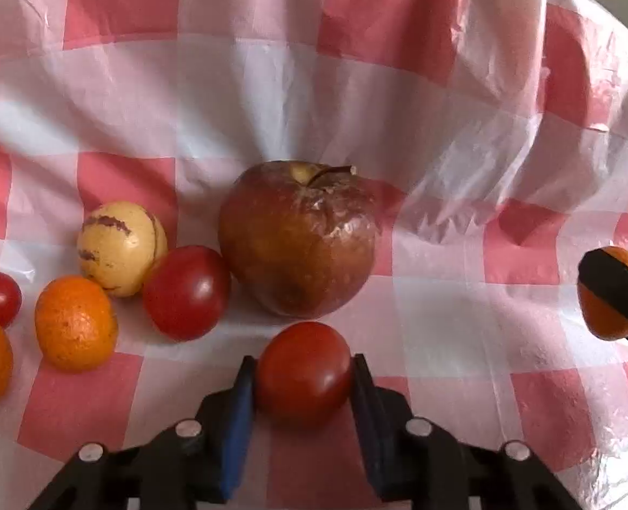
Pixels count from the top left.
camera to the yellow striped fruit seen at column 121, row 247 distance pls
I need it in cm. Answer in JSON.
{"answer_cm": 11.8}

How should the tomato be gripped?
Squeeze it gently from both sides so its skin doesn't split.

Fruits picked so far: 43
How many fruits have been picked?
43 fruits have been picked so far.

Tell me the distance between the camera and the wrinkled brown-red apple seen at column 296, row 239. I need it in cm. Answer in JSON.
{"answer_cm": 11.1}

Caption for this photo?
A black gripper reaches around a small red fruit on a checked cloth with other fruit nearby.

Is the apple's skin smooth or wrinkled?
The apple's skin looks wrinkled in places.

